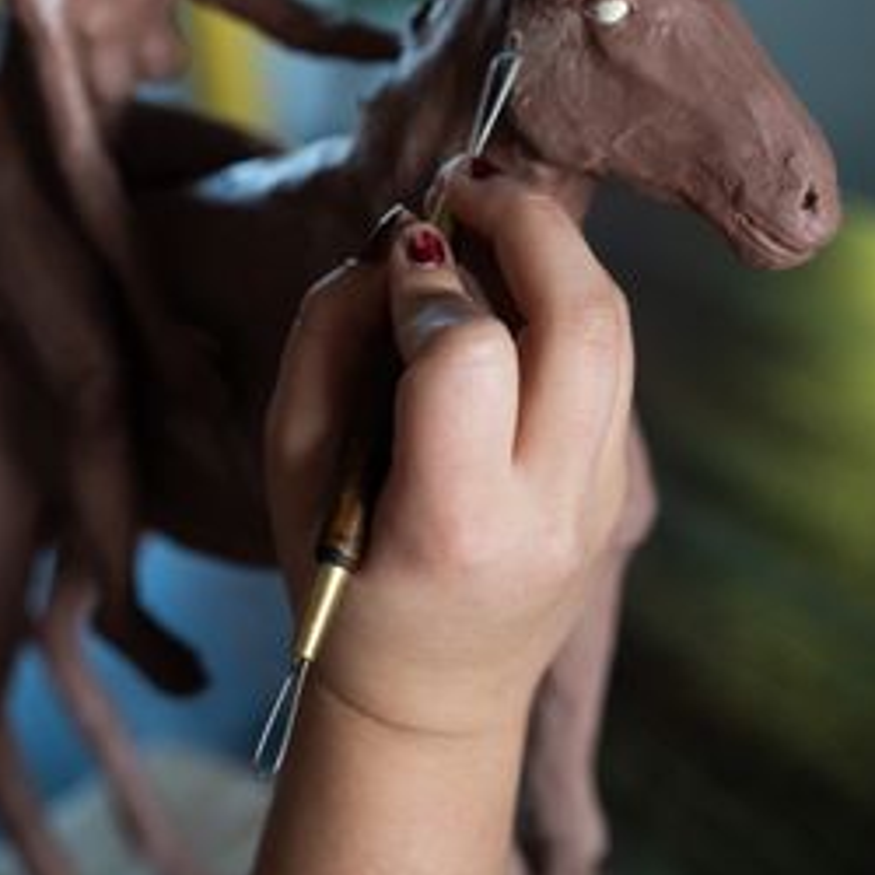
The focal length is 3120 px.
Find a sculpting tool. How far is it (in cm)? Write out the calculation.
Location: (362, 474)
Edges: (264, 775), (509, 47)
Span in pixels = sqrt((509 - 264)^2 + (775 - 47)^2) = 768 px
Actual span ≈ 18.5 cm
Distance from the camera = focal length * actual span / span in pixels = 3120 * 18.5 / 768 = 75.2 cm
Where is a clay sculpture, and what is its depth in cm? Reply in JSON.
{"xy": [89, 148], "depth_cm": 91.6}
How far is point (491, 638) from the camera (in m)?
0.75
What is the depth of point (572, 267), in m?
0.76
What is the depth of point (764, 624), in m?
1.23
